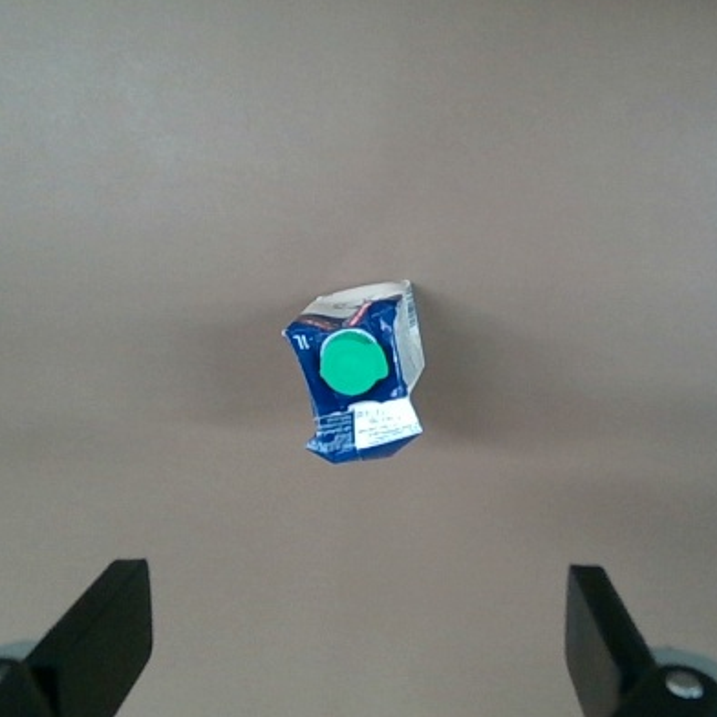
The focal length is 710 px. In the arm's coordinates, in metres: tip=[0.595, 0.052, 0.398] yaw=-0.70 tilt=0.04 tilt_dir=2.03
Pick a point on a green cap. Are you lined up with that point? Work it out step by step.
Green cap: at (353, 363)
Spot straight below the gripper: (403, 396)
Error right in the picture ≈ -0.025 m
Error up in the picture ≈ 0.021 m
Picture right, in the arm's axes = (cos(yaw), sin(yaw)) = (cos(-0.70), sin(-0.70)) = (0.765, -0.644)
Picture up, in the arm's axes = (-sin(yaw), cos(yaw)) = (0.644, 0.765)
Move = error right × picture right + error up × picture up = -0.025 × (0.765, -0.644) + 0.021 × (0.644, 0.765) = (-0.006, 0.032) m
Target = tip + move = (0.595, 0.052) + (-0.006, 0.032) = (0.589, 0.084) m
Length of the move = √((-0.006)² + 0.032²) = 0.033 m
Lined up (within 0.02 m)? 0.033 ≥ 0.02, so no
